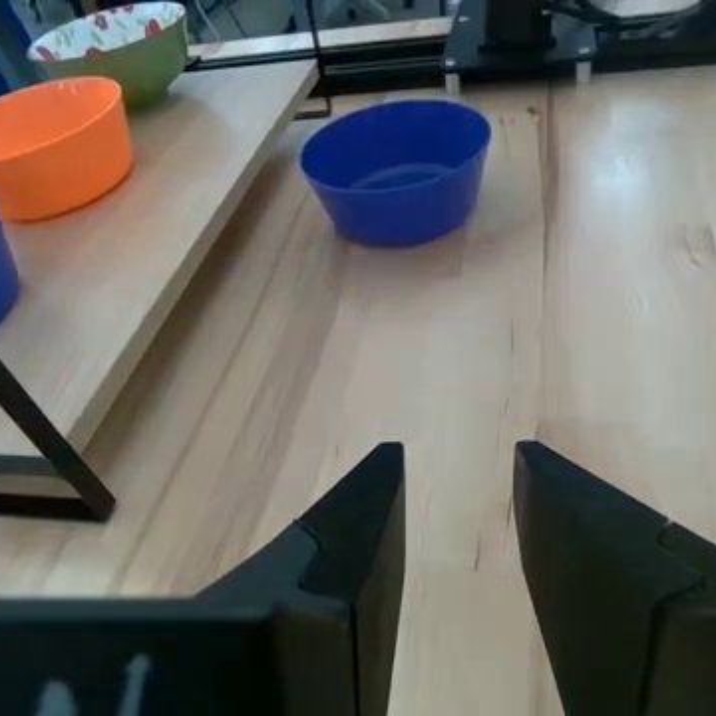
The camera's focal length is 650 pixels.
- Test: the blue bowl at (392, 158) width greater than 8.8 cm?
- Yes
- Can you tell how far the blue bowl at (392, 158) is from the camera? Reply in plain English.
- From the viewpoint of this photo, the blue bowl at (392, 158) is 18 in away.
